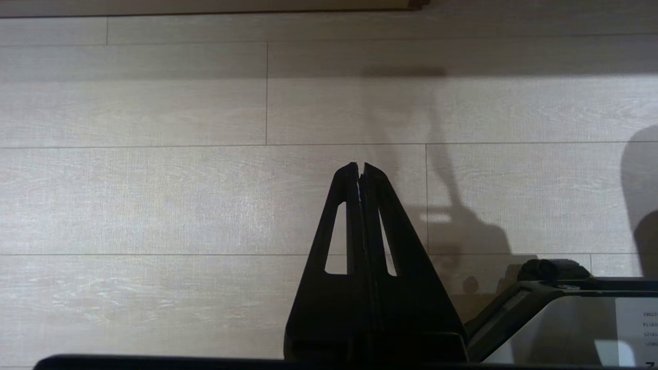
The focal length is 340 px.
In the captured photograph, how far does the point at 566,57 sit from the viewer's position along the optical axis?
1.965ft

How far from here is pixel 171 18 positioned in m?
0.628

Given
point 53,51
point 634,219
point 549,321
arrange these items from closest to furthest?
point 549,321, point 634,219, point 53,51

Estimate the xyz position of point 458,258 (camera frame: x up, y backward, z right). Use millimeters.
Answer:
(-124, -586, 225)

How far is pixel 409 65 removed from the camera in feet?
1.997

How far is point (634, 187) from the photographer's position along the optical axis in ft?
1.917

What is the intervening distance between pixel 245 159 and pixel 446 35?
0.431 metres

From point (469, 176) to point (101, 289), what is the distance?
2.278 ft

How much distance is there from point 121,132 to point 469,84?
25.46 inches

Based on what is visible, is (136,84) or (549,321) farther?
(136,84)

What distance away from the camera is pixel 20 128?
623mm

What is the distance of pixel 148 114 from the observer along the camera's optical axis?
0.618m

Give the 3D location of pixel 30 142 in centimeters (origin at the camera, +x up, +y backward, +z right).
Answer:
(8.5, -62.1, -56.5)

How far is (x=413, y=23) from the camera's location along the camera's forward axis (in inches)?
24.12

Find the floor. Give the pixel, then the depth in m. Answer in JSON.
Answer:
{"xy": [153, 195], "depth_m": 0.608}

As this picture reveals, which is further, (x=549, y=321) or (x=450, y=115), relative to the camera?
(x=450, y=115)

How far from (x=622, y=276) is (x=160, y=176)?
839mm

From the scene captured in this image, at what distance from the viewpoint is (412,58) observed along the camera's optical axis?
609 millimetres
